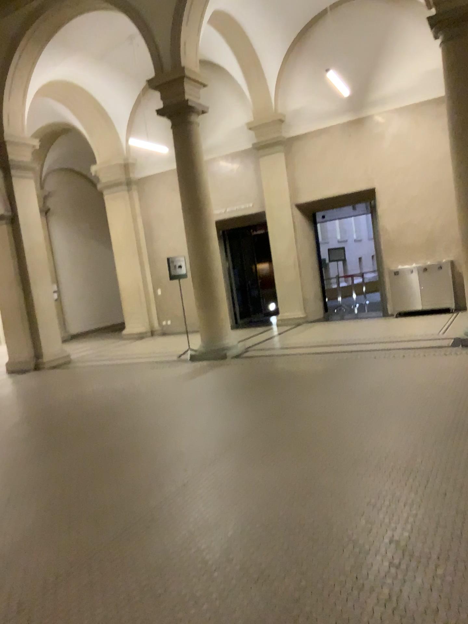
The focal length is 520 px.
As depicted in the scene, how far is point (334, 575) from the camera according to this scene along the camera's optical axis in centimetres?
232

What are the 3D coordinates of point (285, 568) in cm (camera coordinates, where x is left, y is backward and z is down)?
(-24, -243, 122)

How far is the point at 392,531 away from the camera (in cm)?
262

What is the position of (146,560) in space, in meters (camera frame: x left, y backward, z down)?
(0.44, -2.66, 1.30)

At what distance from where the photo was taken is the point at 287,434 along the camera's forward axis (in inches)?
169

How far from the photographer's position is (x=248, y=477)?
11.5 feet

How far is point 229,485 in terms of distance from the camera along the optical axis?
343 centimetres

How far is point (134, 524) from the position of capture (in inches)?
121

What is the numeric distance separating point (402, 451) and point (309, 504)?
941 millimetres

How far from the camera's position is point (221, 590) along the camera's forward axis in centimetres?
234

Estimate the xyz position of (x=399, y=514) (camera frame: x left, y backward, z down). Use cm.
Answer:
(-89, -278, 111)

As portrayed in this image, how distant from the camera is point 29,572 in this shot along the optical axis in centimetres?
270

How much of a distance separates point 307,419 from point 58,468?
2119 millimetres

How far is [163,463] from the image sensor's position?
13.1ft
